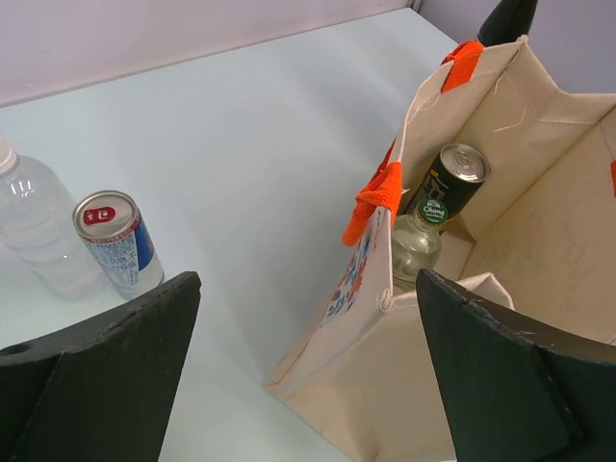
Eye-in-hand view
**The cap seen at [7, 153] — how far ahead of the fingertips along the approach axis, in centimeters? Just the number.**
13.1

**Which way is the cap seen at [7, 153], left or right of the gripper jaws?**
left

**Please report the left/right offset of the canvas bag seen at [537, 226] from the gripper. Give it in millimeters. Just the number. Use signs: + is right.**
228

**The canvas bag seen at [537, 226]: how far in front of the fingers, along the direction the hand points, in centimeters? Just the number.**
16.0

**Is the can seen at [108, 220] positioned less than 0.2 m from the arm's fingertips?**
No.

